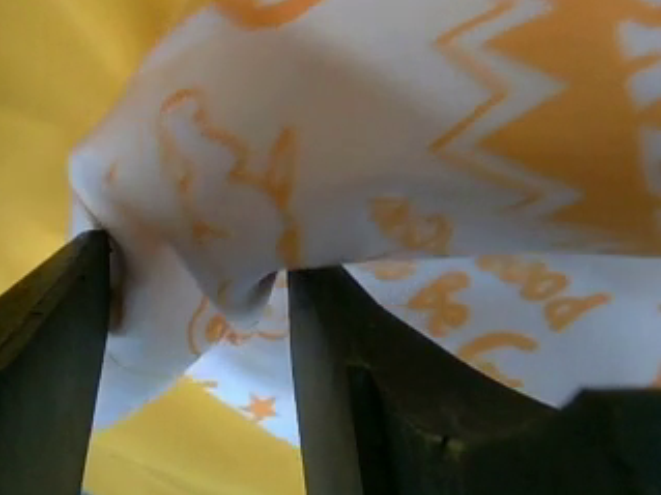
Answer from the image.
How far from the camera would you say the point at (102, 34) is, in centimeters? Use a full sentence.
From the lens, the point at (102, 34) is about 14.1 cm away.

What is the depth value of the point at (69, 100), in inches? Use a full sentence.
Relative to the camera, the point at (69, 100) sits at a depth of 5.9 in.

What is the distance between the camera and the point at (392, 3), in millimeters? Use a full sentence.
The point at (392, 3) is at a depth of 97 mm.

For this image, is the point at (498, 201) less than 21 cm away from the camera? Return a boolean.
true

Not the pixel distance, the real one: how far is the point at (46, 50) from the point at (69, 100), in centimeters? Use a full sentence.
The direct distance between the point at (46, 50) and the point at (69, 100) works out to 1.1 cm.

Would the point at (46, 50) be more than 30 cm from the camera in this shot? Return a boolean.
false

